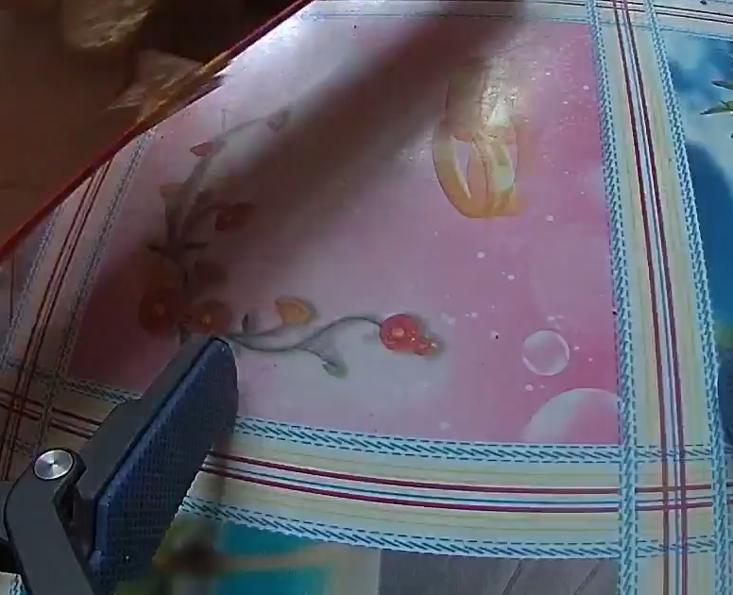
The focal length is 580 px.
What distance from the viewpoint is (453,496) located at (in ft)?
0.35

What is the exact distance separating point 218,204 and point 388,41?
0.07 metres

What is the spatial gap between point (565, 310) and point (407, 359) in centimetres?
3.5

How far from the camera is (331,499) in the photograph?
0.11 meters

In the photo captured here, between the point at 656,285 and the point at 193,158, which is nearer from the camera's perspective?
the point at 656,285

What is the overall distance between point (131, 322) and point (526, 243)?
0.315 ft

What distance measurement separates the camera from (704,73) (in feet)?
0.46

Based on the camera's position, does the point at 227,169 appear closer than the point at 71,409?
No

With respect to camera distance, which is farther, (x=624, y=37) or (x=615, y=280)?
(x=624, y=37)

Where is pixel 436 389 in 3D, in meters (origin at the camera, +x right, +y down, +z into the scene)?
(0.014, 0.019, 0.117)

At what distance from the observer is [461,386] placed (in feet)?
0.38

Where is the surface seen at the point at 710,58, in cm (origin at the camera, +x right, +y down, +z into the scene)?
(10.3, -7.0, 14.2)

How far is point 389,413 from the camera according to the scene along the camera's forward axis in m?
0.12

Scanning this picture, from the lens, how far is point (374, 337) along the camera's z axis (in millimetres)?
124

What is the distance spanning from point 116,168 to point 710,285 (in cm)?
16.1

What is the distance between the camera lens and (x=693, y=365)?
109 mm

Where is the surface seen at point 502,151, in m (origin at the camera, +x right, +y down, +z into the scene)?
(0.034, -0.036, 0.139)

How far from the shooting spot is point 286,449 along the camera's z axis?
11.7 cm

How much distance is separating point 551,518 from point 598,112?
0.10 metres

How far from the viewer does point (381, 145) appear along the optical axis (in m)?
0.14

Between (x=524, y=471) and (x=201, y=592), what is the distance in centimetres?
7.0
